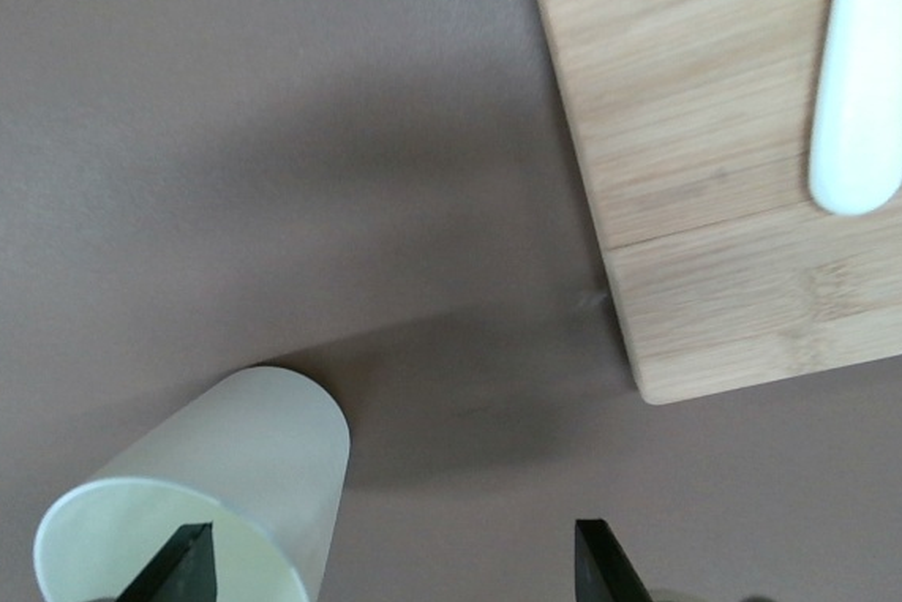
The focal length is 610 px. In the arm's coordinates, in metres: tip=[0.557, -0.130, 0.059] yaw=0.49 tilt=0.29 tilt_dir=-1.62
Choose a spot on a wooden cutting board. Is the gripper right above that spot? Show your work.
Wooden cutting board: at (686, 32)
Going straight down, the gripper lands at: (428, 411)
Gap right in the image: about 0.069 m
Gap up in the image: about 0.124 m
Image right, in the arm's axes = (cos(yaw), sin(yaw)) = (cos(0.49), sin(0.49)) = (0.882, 0.471)
Image up, in the arm's axes = (-sin(yaw), cos(yaw)) = (-0.471, 0.882)
Move = gap right * image right + gap up * image up = 0.069 * (0.882, 0.471) + 0.124 * (-0.471, 0.882) = (0.002, 0.142) m
Target = tip + move = (0.557, -0.130) + (0.002, 0.142) = (0.559, 0.012) m
Length of the move = sqrt(0.002^2 + 0.142^2) = 0.142 m
Lined up (within 0.02 m)? 0.142 >= 0.02, so no
